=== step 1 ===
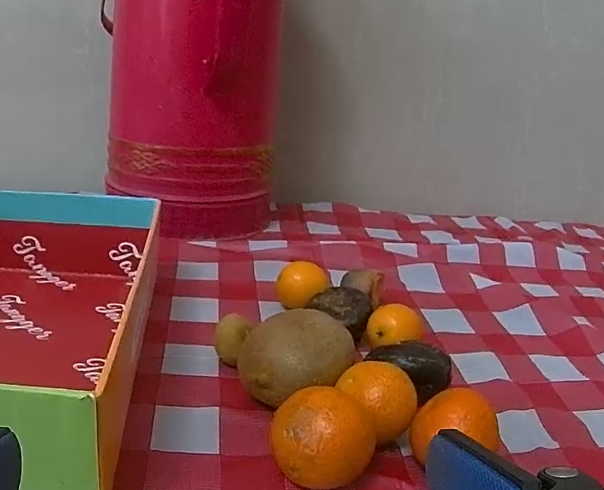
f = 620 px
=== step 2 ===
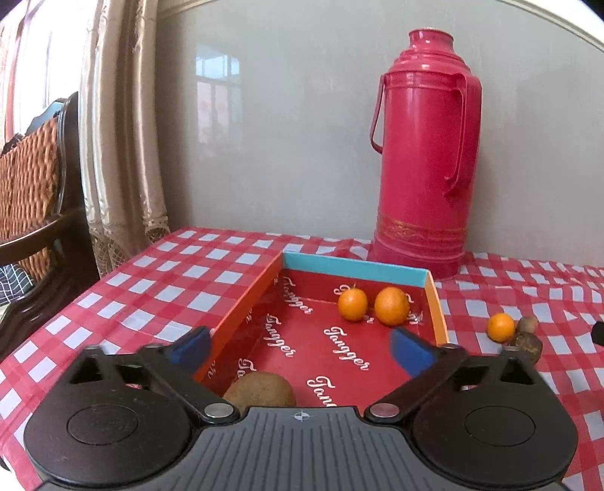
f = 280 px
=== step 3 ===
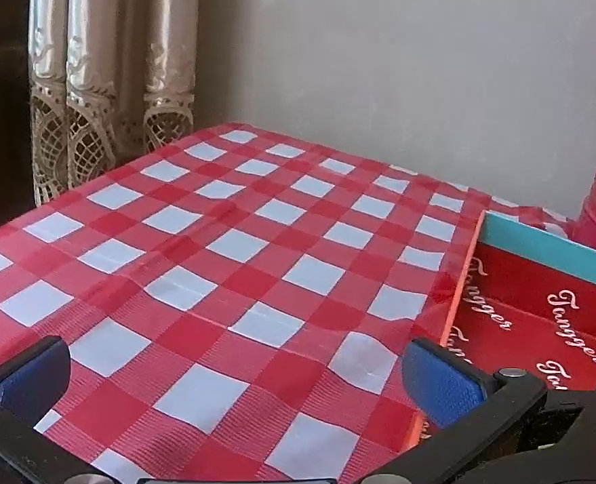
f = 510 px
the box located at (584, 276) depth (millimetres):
291
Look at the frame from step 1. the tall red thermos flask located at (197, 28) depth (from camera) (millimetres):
450
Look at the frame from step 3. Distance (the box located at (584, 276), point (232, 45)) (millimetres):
480
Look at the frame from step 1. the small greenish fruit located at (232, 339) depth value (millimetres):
317
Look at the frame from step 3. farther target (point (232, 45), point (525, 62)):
point (232, 45)
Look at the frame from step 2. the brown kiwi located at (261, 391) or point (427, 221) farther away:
point (427, 221)
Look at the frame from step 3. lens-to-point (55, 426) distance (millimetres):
187
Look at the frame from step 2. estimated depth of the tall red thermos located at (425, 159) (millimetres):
315
